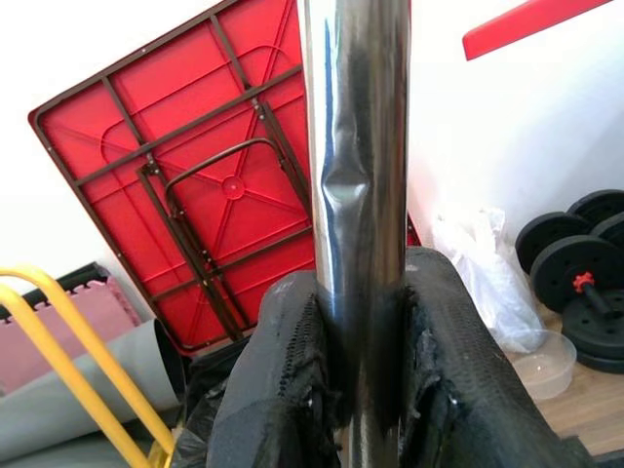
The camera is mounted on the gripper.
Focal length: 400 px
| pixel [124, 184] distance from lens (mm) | 1137 |
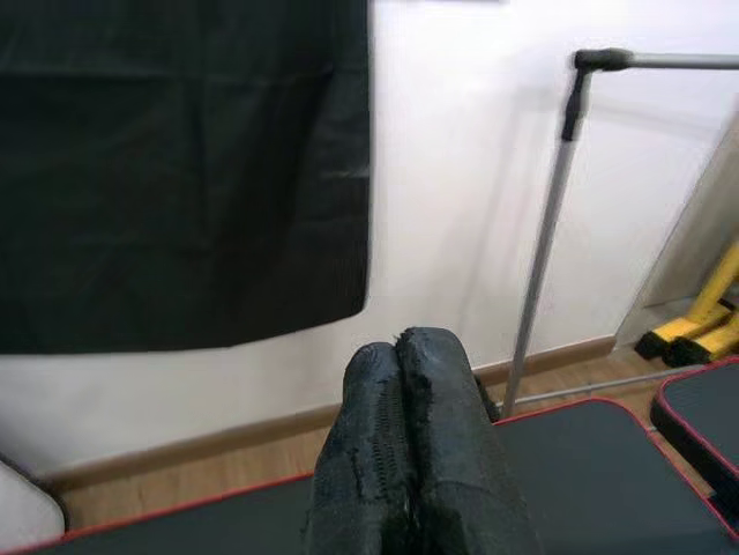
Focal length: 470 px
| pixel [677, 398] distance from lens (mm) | 535 |
